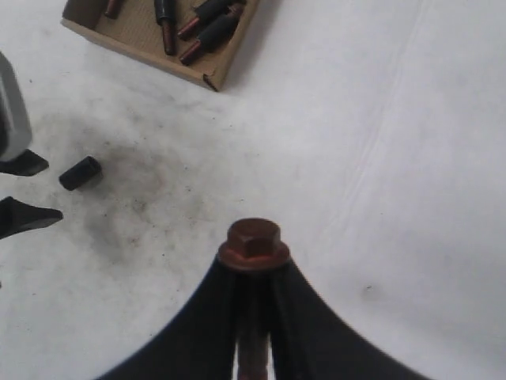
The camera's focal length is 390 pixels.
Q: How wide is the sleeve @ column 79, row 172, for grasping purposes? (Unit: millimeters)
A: about 19 mm
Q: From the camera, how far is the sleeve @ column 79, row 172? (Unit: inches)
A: about 14.1 in
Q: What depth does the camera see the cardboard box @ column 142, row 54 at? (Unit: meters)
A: about 0.338 m
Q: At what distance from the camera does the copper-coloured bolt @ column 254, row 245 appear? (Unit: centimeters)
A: about 10.1 cm
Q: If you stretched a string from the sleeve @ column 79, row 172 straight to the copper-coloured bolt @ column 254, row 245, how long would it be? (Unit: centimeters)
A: about 30.3 cm
